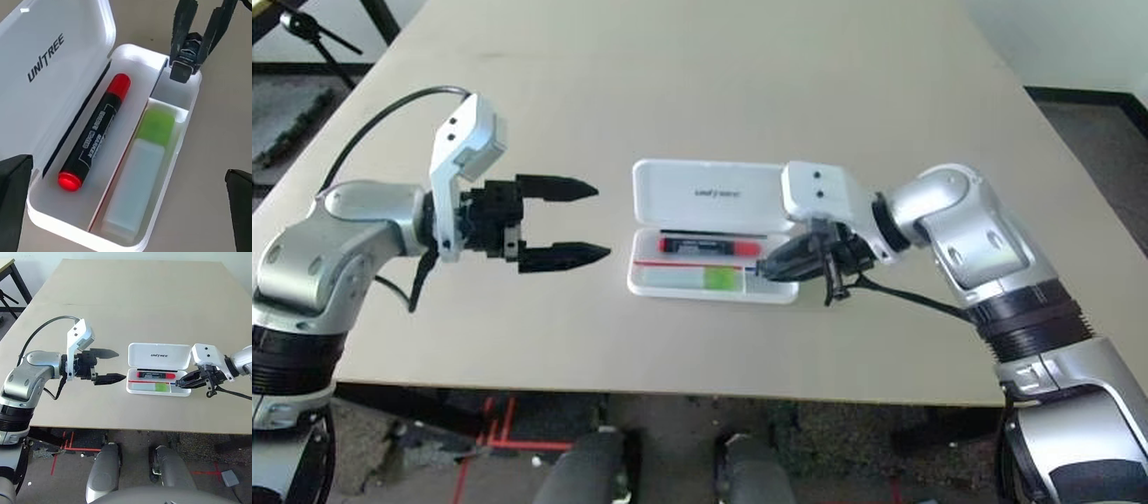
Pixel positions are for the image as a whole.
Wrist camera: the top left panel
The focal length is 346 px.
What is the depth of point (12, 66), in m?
0.215
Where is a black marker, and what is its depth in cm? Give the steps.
Position in the image: (98, 132)
Endpoints: (85, 127), (104, 136)
Span in the image = √((104 - 85)² + (136 - 127)²) = 21 px
Physical span ≈ 1.6 cm
Distance = focal length × physical span / span in the image = 346 × 1.6 / 21 = 26.4 cm
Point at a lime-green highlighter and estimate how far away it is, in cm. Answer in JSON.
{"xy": [141, 170], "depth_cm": 25.9}
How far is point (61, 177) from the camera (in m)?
0.243
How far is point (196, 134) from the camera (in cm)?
29.4
